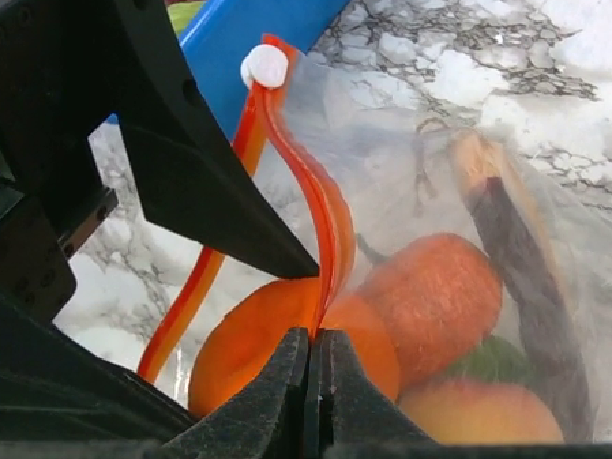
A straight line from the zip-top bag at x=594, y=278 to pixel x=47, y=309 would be 31.4 centimeters long.
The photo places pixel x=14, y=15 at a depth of 15.5 centimeters.
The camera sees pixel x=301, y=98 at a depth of 52.0 centimeters.
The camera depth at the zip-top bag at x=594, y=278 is 36.3 centimeters.
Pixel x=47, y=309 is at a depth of 20.5 centimeters.
